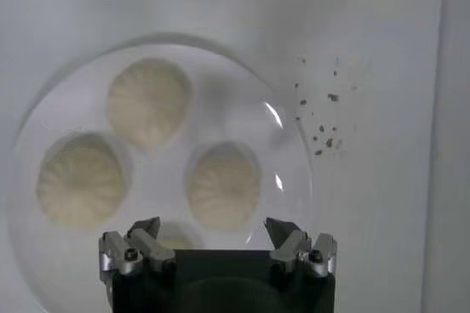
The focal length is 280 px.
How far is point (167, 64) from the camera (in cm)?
29.1
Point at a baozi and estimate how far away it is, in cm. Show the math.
Position in the image: (151, 101)
Edges: (124, 137), (173, 63)
Apparent size = √((173 − 124)² + (137 − 63)²) = 89 px
Real size ≈ 9.3 cm
Distance from the camera = focal length × real size / apparent size = 280 × 9.3 / 89 = 29.3 cm
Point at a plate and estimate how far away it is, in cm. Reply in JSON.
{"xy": [53, 110], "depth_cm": 27.2}
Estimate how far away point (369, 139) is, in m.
0.356
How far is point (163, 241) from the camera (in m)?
0.311
